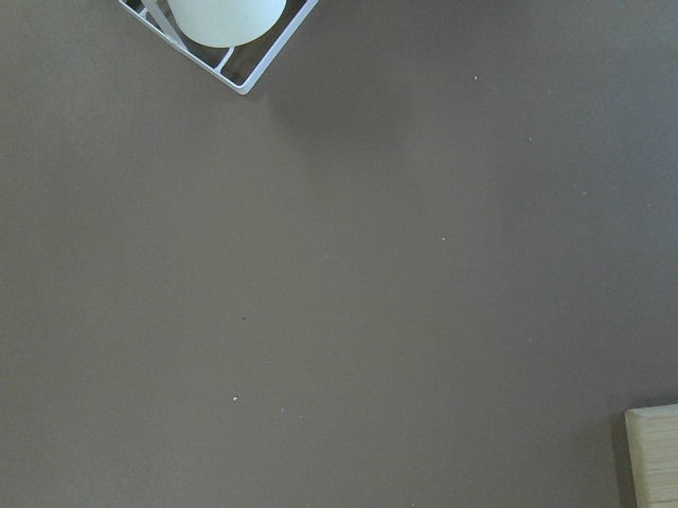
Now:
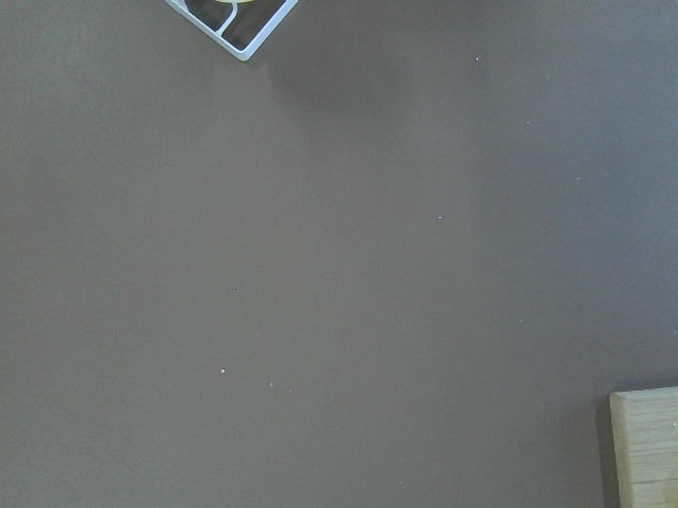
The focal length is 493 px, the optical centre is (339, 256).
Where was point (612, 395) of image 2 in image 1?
[628, 412]
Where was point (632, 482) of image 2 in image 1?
[650, 501]
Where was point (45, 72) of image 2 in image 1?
[55, 117]
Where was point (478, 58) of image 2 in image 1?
[476, 77]
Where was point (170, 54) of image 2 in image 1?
[172, 92]
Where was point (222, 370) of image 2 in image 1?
[234, 398]
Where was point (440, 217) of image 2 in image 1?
[443, 239]
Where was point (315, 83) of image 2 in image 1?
[313, 112]
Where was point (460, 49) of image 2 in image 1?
[457, 69]
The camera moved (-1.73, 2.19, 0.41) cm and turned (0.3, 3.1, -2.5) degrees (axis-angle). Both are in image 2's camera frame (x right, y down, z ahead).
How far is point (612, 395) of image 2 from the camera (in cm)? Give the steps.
In image 1: (628, 412)
Lens distortion: small
Without the rotation = (628, 412) rotated by (-0.3, -3.1, 2.5) degrees = (587, 422)
Shift in y = 422 - 395 = 27 px
Pixels from centre = 422 - 256 = 166 px
Depth = (focal length · move down - pixels from centre · move ahead) / shift = (493 · 2.19 - 166 · 0.41) / 27 = (1079.67 - 68.06) / 27 = 1011.61 / 27 = 37.5 cm
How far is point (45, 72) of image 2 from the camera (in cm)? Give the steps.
In image 1: (55, 117)
Lens distortion: small
Without the rotation = (55, 117) rotated by (-0.3, -3.1, 2.5) degrees = (25, 102)
Shift in y = 102 - 72 = 30 px
Pixels from centre = 102 - 256 = -154 px
Depth = (focal length · move down - pixels from centre · move ahead) / shift = (493 · 2.19 - (-154) · 0.41) / 30 = (1079.67 - (-63.14)) / 30 = 1142.81 / 30 = 38.1 cm
